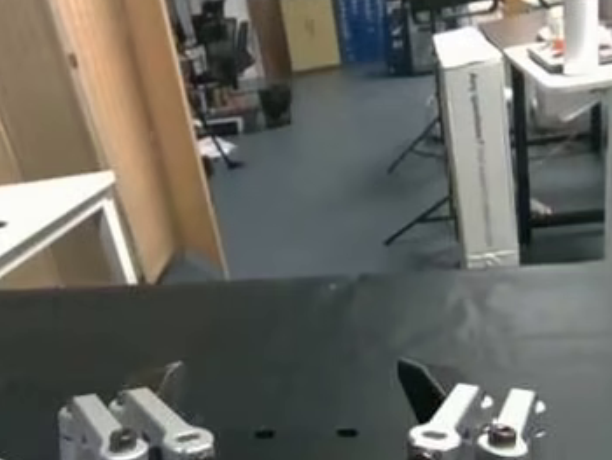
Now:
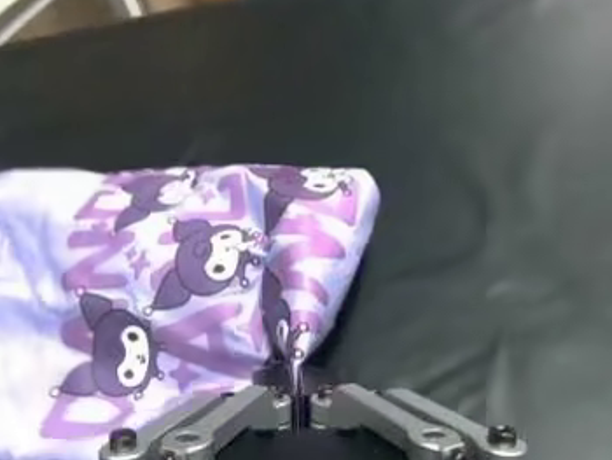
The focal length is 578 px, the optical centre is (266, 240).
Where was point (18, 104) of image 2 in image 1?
[14, 355]
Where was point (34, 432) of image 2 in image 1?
out of view
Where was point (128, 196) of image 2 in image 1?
out of view
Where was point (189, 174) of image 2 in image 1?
out of view
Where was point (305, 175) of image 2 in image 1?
out of view
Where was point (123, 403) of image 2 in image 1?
out of view
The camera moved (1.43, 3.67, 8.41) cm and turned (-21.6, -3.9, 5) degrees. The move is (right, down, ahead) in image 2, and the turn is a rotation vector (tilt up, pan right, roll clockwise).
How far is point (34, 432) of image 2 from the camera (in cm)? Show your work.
Same point in image 1: out of view, so can't triangulate
Depth ≈ 24.8 cm
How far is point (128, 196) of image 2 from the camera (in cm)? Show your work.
Same point in image 1: out of view, so can't triangulate
Depth ≈ 28.1 cm
